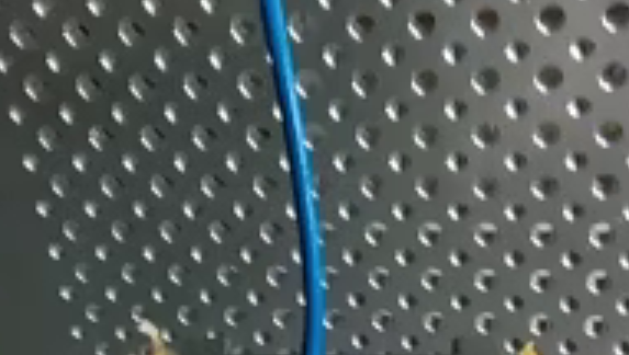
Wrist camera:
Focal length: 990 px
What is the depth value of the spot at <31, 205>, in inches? 15.3 inches.
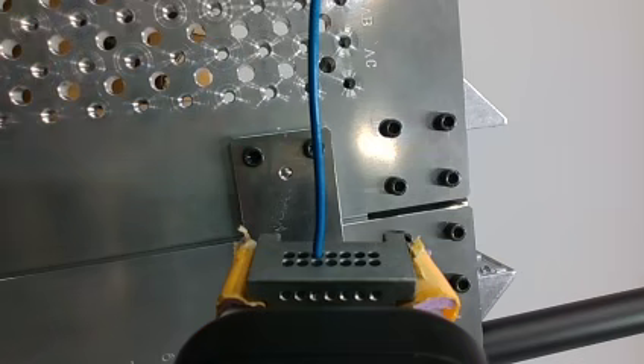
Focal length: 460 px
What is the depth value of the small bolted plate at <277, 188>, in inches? 8.9 inches.
